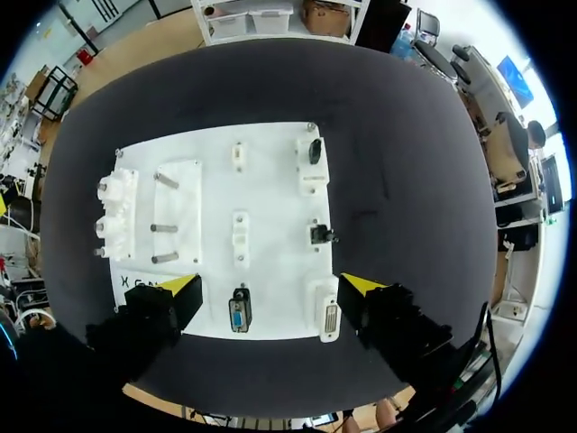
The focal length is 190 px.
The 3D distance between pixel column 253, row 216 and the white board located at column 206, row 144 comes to 0.105m.
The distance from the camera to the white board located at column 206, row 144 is 0.209m.
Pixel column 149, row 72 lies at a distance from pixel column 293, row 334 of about 0.503m.
